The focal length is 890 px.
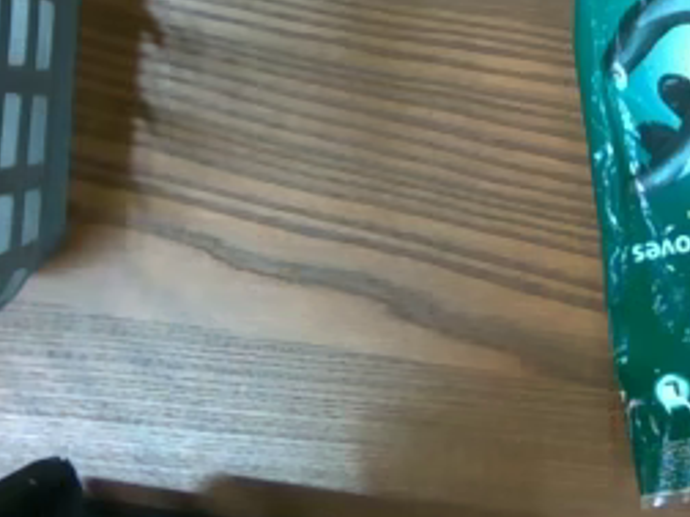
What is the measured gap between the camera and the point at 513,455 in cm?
39.1

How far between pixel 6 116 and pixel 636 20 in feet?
0.765

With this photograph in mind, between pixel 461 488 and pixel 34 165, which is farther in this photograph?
pixel 461 488

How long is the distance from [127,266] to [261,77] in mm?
102

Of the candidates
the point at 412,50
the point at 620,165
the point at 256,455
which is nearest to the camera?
the point at 620,165

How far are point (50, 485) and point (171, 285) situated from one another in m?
0.319

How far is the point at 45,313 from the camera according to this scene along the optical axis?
0.427 meters

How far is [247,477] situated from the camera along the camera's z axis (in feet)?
1.371

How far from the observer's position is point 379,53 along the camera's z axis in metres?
0.381

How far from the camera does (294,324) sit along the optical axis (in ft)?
1.326

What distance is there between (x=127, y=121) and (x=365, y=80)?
0.105 meters

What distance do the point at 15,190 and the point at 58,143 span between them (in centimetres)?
4.0

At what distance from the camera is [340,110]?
387 millimetres

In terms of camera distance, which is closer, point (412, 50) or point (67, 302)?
point (412, 50)

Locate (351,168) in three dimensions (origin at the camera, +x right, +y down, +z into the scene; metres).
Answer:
(0.004, -0.039, 0.390)

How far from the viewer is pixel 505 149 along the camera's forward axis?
37.5cm

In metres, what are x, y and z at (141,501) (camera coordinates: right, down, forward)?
(-0.087, 0.107, 0.429)

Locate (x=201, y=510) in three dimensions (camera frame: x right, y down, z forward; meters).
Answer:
(-0.061, 0.111, 0.424)

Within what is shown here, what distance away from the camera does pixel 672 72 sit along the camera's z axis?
33.3cm

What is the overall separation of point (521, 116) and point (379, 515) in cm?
18.7

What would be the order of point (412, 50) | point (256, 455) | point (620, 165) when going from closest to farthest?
point (620, 165) → point (412, 50) → point (256, 455)

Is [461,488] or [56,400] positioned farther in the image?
[56,400]

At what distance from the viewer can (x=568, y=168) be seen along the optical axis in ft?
1.214
